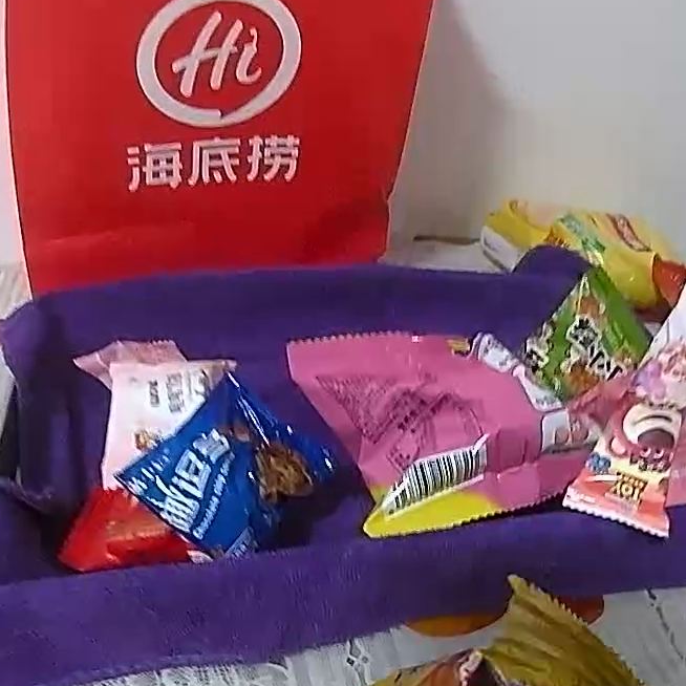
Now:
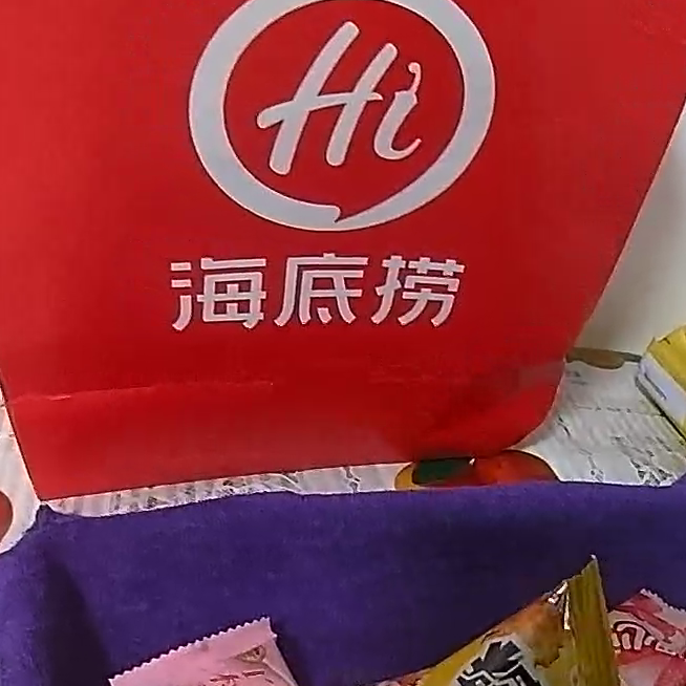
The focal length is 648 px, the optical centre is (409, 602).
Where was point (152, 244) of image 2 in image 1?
[117, 140]
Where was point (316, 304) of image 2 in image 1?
[212, 170]
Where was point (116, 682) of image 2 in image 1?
[76, 360]
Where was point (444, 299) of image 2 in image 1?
[290, 162]
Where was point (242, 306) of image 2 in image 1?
[169, 173]
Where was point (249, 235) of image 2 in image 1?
[170, 131]
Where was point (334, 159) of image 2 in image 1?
[214, 85]
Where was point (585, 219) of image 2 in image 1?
[374, 104]
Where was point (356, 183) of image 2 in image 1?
[228, 97]
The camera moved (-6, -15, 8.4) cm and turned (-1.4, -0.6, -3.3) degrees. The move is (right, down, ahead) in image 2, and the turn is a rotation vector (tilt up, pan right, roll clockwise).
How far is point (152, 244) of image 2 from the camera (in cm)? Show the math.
Same point in image 1: (117, 140)
Lens distortion: too large to triangulate
Estimated depth ≈ 15.7 cm
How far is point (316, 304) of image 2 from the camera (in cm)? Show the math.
Same point in image 1: (212, 170)
Lens distortion: too large to triangulate
Estimated depth ≈ 19.2 cm
